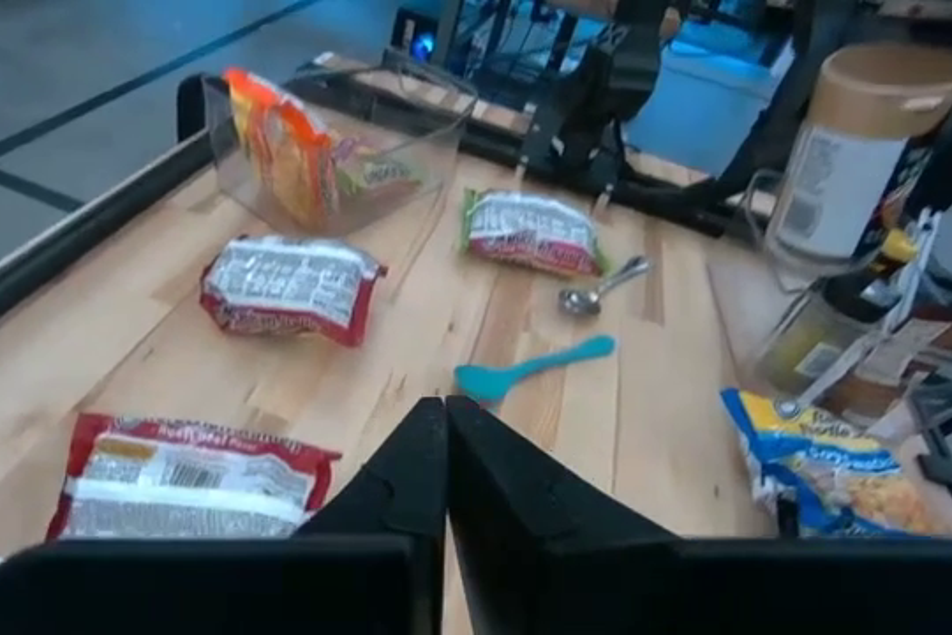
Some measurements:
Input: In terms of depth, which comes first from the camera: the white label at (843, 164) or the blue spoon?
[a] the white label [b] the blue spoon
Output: [a] the white label
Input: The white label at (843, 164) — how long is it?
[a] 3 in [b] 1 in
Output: [a] 3 in
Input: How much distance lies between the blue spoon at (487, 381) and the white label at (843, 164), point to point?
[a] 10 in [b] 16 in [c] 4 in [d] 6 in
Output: [a] 10 in
